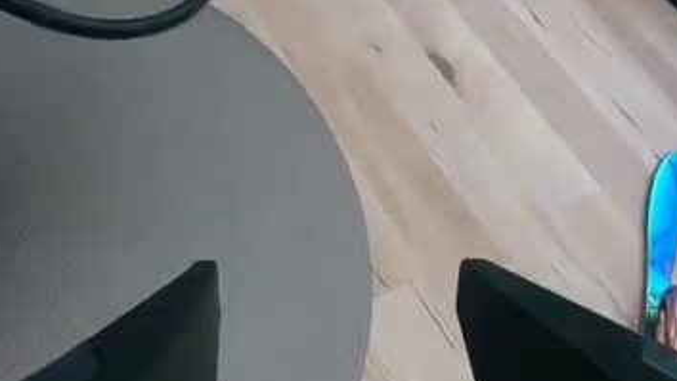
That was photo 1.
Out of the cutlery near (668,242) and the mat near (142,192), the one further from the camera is the cutlery.
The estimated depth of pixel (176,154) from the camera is 312 mm.
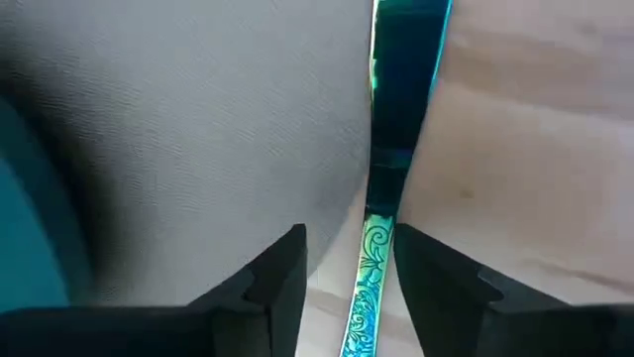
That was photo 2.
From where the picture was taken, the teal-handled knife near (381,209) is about 115 mm away.
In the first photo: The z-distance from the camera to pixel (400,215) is 331 mm.
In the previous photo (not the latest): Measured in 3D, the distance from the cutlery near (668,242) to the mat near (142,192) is 291 mm.
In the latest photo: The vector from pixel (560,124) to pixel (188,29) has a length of 121 mm.
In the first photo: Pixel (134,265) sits 277 mm from the camera.
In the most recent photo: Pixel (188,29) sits 109 mm from the camera.
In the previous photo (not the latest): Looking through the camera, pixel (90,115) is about 309 mm away.
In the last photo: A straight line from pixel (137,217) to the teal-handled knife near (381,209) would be 112 mm long.
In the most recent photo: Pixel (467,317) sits 63 mm from the camera.
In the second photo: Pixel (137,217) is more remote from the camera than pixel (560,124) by 57 mm.
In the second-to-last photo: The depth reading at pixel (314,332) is 285 mm.
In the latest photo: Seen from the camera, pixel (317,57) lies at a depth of 102 mm.
